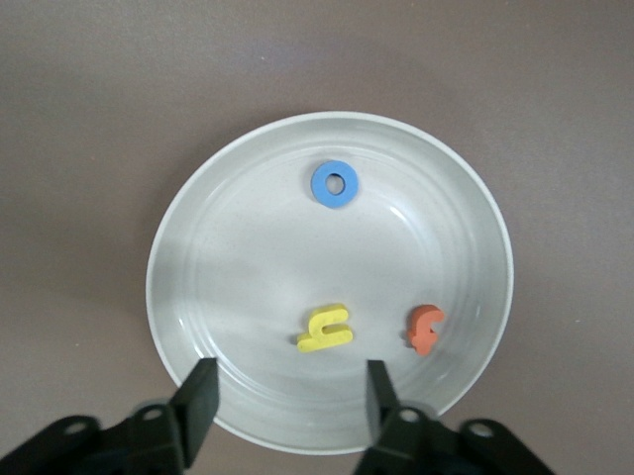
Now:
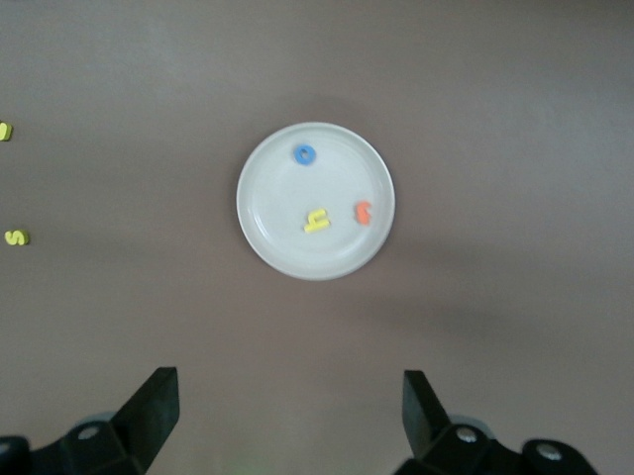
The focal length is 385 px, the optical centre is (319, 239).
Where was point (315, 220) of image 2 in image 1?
[323, 328]
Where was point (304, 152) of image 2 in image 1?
[335, 180]
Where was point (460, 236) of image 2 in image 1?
[583, 396]
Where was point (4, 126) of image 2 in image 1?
out of view
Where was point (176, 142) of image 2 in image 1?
[24, 81]
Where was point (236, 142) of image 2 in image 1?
[177, 120]
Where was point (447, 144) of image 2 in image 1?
[614, 225]
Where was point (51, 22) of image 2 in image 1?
out of view
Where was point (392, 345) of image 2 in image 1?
out of view
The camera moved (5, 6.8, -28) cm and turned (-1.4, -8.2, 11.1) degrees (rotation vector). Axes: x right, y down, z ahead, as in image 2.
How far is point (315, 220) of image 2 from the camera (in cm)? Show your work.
In image 1: (323, 328)
Lens distortion: small
Without the rotation = (323, 328) rotated by (1.4, 8.2, -11.1) degrees = (394, 312)
Shift in y = 312 - 220 = 92 px
Pixels from centre = 312 - 239 = 73 px
Depth = (focal length × move down - pixels from centre × move ahead) / shift = (385 × 6.8 - 73 × (-28)) / 92 = (2618 - (-2044)) / 92 = 4662 / 92 = 50.7 cm
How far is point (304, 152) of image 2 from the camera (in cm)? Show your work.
In image 1: (335, 180)
Lens distortion: small
Without the rotation = (335, 180) rotated by (1.4, 8.2, -11.1) degrees = (378, 162)
Shift in x = 378 - 304 = 74 px
Pixels from centre = 378 - 319 = 59 px
Depth = (focal length × move right - pixels from centre × move ahead) / shift = (385 × 5 - 59 × (-28)) / 74 = (1925 - (-1652)) / 74 = 3577 / 74 = 48.3 cm
